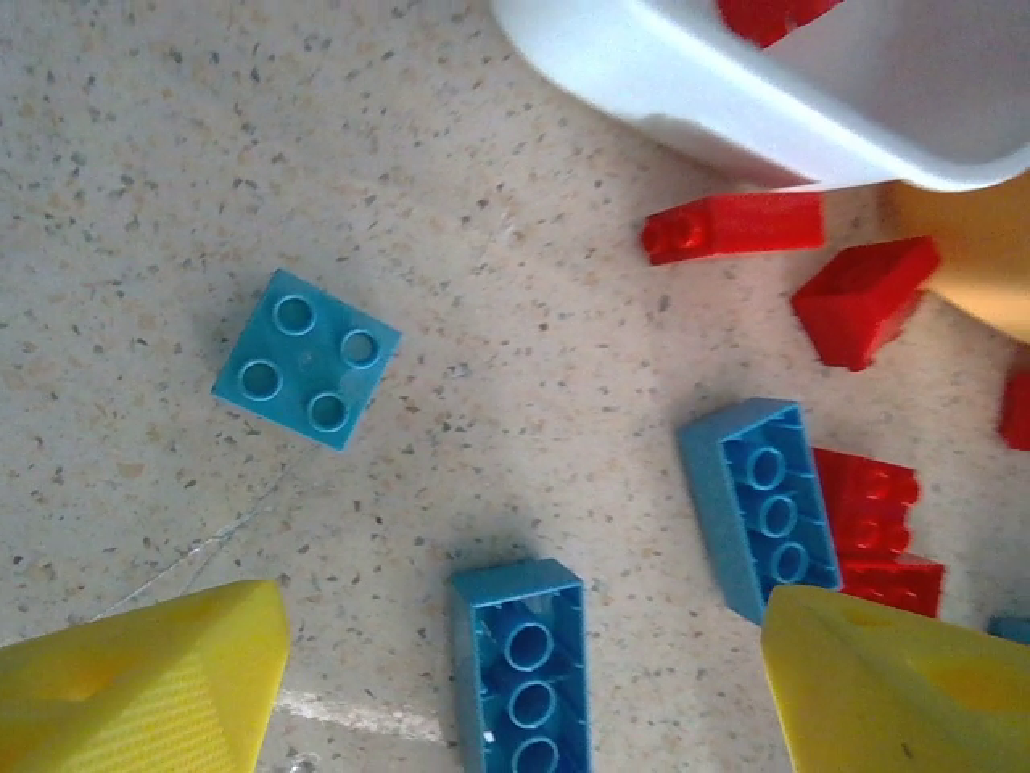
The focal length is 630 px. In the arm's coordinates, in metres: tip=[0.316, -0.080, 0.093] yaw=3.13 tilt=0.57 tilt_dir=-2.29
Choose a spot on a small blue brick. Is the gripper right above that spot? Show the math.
Small blue brick: pixel (749, 466)
Spot straight below the gripper: (406, 498)
Gap right in the picture ≈ 0.096 m
Gap up in the picture ≈ 0.006 m
Picture right, in the arm's axes = (cos(yaw), sin(yaw)) = (cos(3.13), sin(3.13)) = (-1.000, 0.012)
Picture up, in the arm's axes = (-sin(yaw), cos(yaw)) = (-0.012, -1.000)
Move = gap right · picture right + gap up · picture up = 0.096 · (-1.000, 0.012) + 0.006 · (-0.012, -1.000) = (-0.096, -0.005) m
New position = tip + move = (0.316, -0.080) + (-0.096, -0.005) = (0.220, -0.085) m
Distance to move = √((-0.096)² + (-0.005)²) = 0.096 m
Lined up (within 0.02 m)? 0.096 ≥ 0.02, so no
